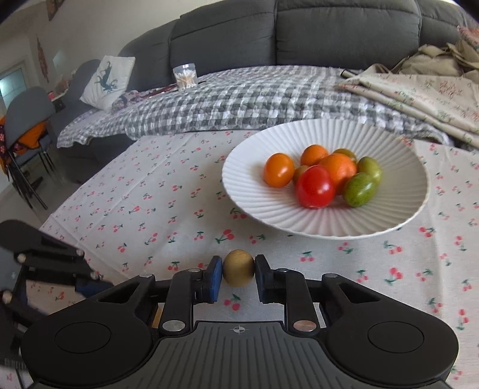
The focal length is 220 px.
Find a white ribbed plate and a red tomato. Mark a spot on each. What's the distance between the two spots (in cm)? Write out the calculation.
White ribbed plate: at (403, 191), depth ≈ 16.6 cm
Red tomato: at (315, 187), depth ≈ 17.8 cm
Difference across the image ≈ 8.8 cm
Depth difference = 17.8 − 16.6 = 1.2 cm
Distance = √(difference across the image² + depth difference²) = √(8.8² + 1.2²) = 8.9 cm
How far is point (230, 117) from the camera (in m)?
0.40
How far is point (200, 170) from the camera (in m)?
0.32
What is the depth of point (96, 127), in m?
0.69
